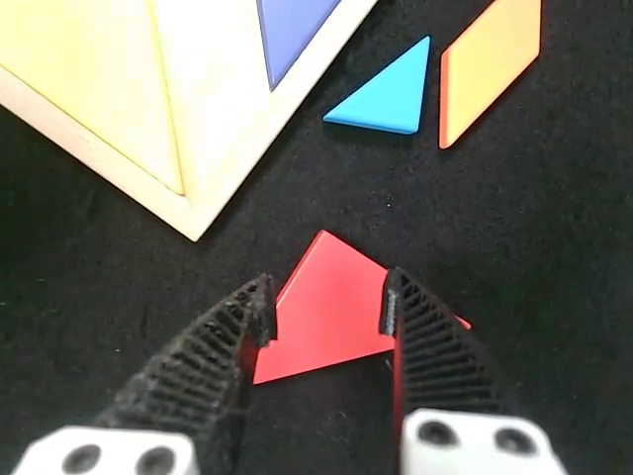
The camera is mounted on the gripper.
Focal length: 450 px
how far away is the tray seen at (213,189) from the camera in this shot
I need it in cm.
16.2 centimetres.
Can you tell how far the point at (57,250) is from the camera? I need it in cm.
15.8 centimetres.
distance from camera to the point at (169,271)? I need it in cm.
16.3 centimetres.
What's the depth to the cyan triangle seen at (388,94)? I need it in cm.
16.0 centimetres.
